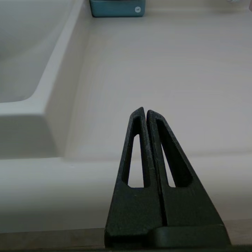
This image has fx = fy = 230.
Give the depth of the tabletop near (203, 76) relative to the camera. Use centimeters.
31.0 cm

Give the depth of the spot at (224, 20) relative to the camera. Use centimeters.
45.2 cm

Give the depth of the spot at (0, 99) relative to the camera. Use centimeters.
36.4 cm

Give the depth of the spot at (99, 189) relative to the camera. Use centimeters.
18.7 cm

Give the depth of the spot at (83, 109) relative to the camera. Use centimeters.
26.8 cm

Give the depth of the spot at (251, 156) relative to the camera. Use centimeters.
20.3 cm

